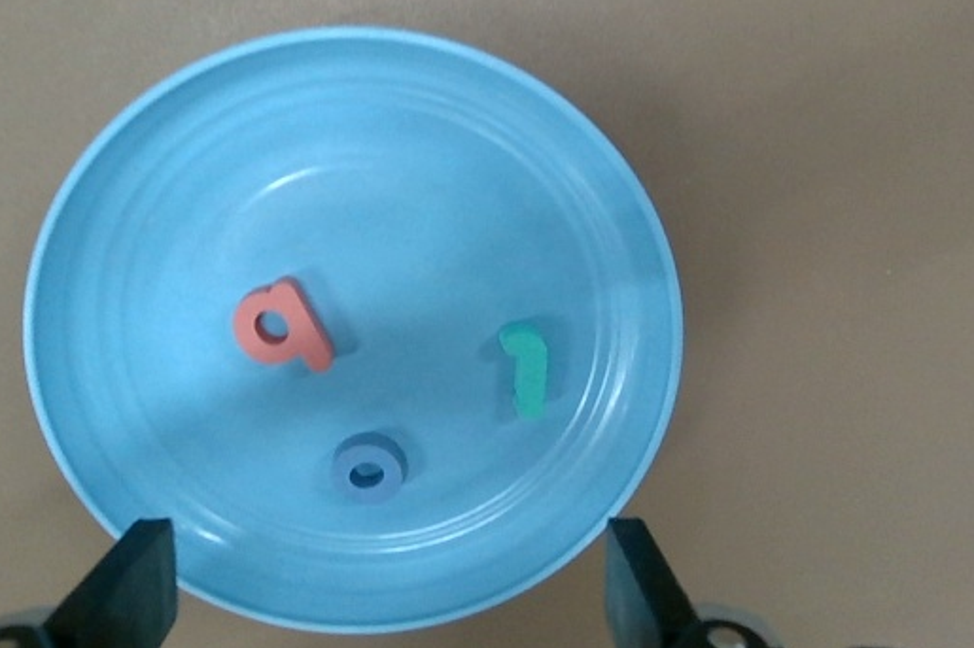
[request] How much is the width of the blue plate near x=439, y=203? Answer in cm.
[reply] 19.5
